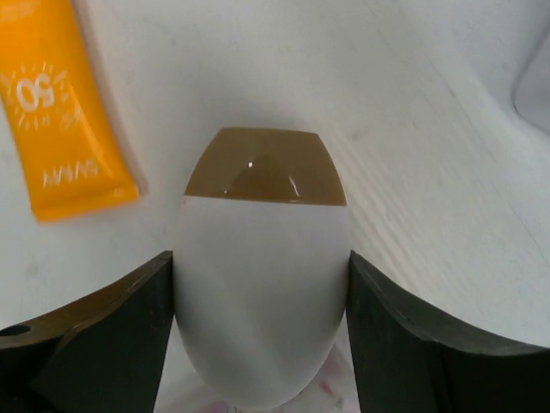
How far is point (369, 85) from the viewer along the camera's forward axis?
0.522ft

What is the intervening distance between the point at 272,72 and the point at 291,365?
11.2 cm

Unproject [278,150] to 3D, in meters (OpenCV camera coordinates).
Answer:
(0.001, -0.018, 0.127)

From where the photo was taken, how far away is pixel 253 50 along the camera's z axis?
159 millimetres

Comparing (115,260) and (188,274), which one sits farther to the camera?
(115,260)

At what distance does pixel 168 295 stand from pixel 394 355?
78mm

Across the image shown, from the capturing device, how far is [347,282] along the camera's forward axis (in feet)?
0.446

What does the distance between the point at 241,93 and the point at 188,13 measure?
0.038 meters

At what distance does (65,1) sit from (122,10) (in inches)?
0.81

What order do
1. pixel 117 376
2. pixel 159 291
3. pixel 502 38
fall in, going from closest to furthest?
pixel 117 376
pixel 159 291
pixel 502 38

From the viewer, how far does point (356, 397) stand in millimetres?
159

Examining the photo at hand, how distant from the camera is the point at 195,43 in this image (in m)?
0.159

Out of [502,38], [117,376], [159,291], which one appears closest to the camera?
[117,376]

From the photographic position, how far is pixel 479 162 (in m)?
0.160

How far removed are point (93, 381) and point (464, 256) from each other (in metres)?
0.146

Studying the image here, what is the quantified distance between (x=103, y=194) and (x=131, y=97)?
0.042 meters

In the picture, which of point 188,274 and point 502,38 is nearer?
point 188,274

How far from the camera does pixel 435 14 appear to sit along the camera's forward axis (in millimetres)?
156

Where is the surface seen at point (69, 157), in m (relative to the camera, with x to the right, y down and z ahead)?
(-0.079, -0.019, 0.150)

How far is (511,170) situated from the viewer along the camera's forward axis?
0.160 m

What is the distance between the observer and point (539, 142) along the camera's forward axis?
0.521ft

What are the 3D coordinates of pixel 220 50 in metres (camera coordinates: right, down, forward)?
(-0.022, -0.063, 0.159)

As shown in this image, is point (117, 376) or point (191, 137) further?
point (191, 137)
